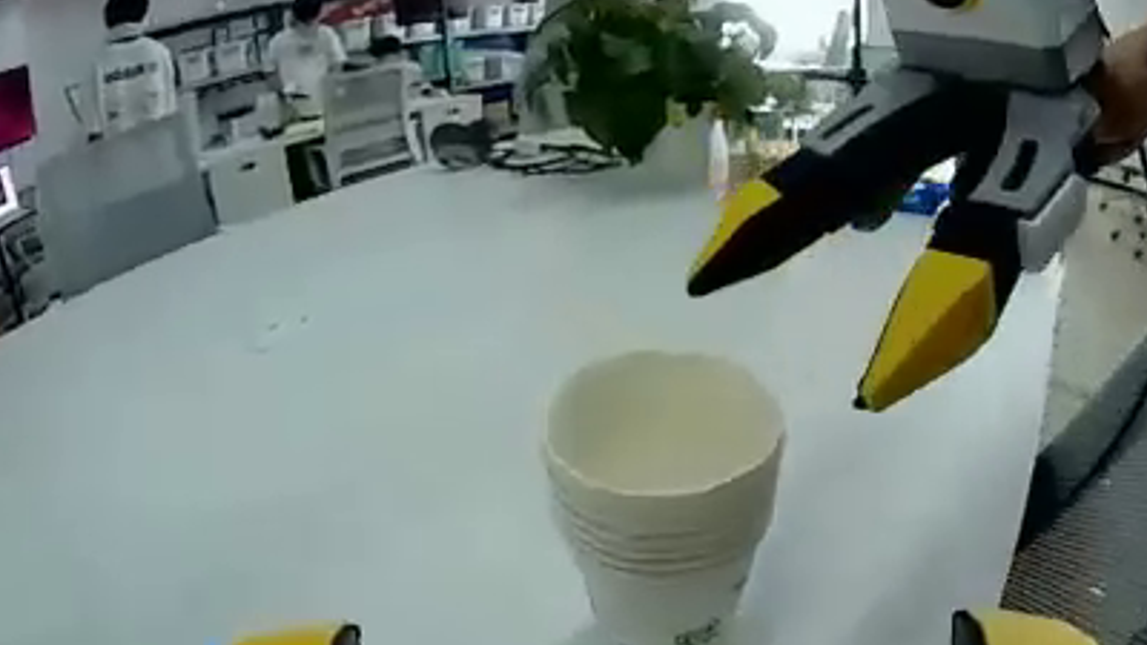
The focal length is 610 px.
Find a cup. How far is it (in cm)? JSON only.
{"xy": [660, 442], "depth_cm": 19.0}
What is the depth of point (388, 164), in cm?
282.1
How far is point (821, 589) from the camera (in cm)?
25.1
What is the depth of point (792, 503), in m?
0.303
